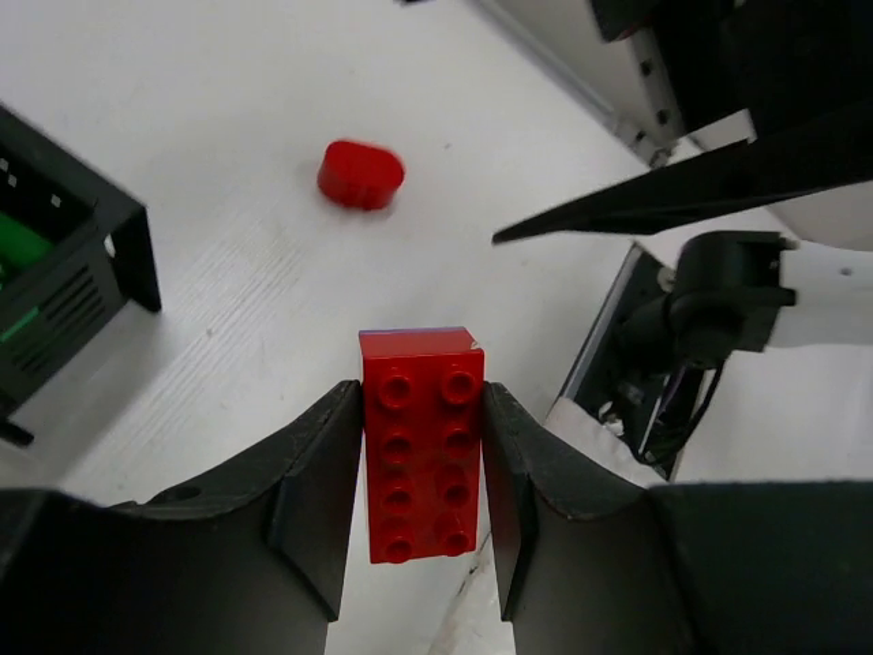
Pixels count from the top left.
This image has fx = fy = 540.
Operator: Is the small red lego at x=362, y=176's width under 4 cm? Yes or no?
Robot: No
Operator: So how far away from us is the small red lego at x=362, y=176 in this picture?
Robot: I'd estimate 40.1 cm.
